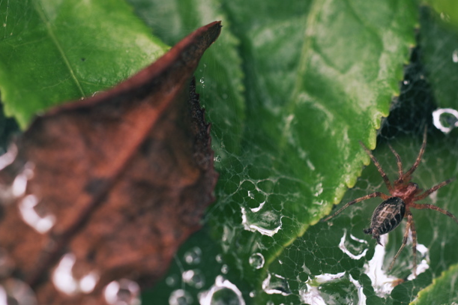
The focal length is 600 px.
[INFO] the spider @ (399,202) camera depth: 6 cm
